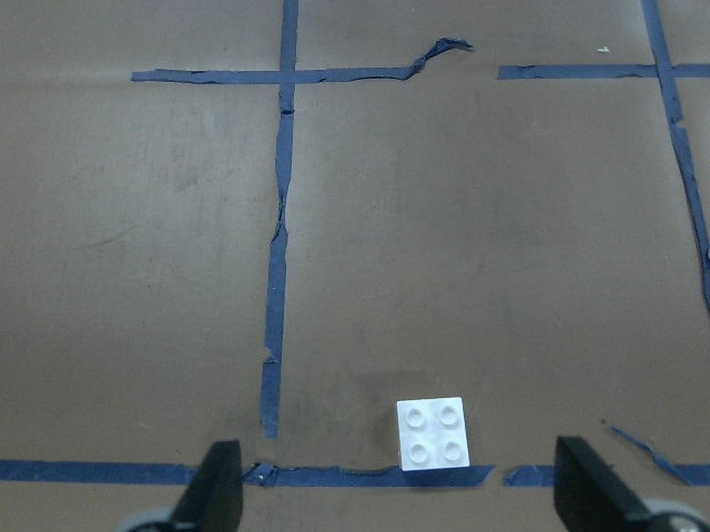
- I need the actual distance from the surface at <379, 111> to the surface at <297, 18>, not the on-screen one. I need it in cm. Leave out the unit.
= 9.2
- Farther one, the surface at <379, 111> or the surface at <245, 422>?
= surface at <379, 111>
- Give me the depth of the surface at <297, 18>. I need it in cm. Leave out the unit.
= 34.6
- depth from camera for the surface at <487, 370>
I need it in cm. Leave out the unit.
= 27.1
